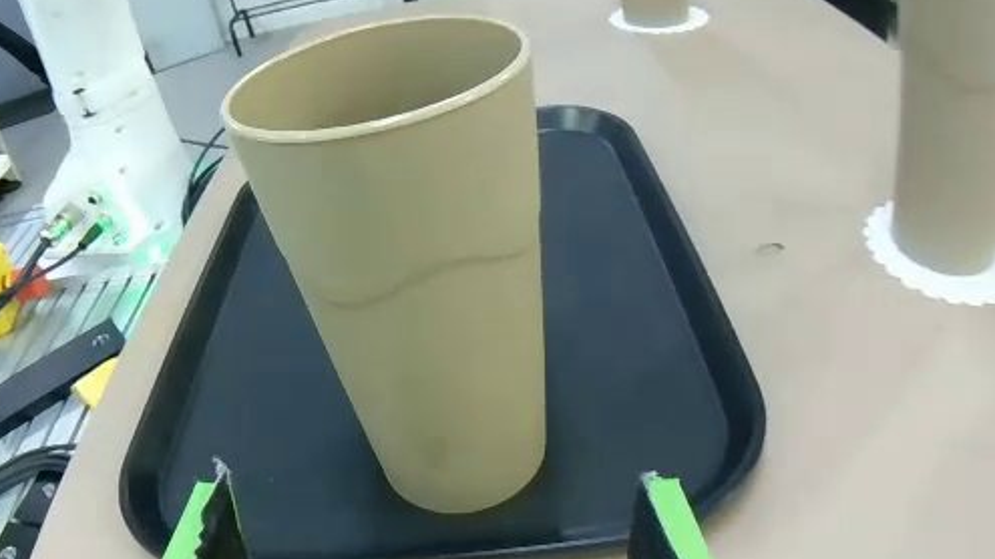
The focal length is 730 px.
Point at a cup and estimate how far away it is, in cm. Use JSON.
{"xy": [384, 139], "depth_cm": 16.0}
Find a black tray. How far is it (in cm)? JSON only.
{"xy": [652, 387], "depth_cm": 29.1}
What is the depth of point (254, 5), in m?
3.816
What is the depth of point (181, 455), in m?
0.310
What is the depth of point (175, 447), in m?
0.315
